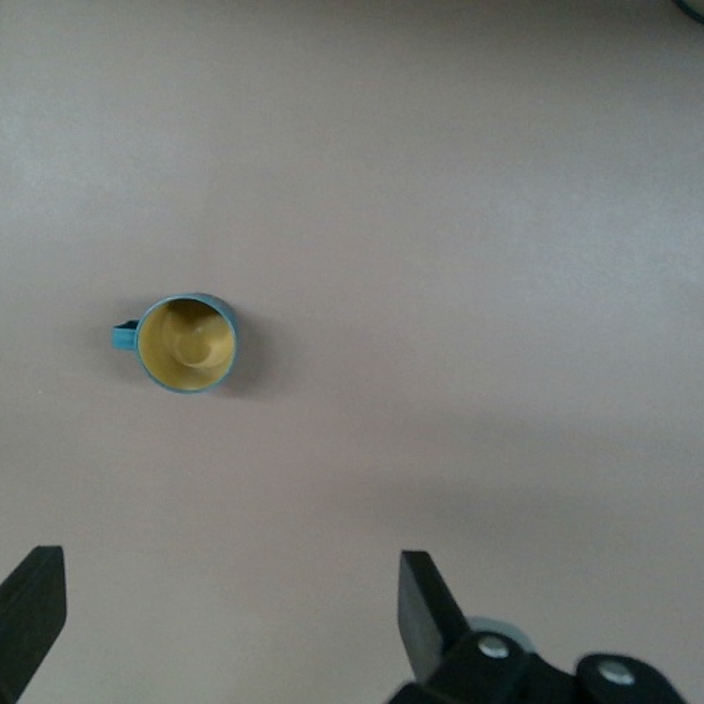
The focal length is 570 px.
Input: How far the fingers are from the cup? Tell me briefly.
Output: I'd put it at 40.8 centimetres.
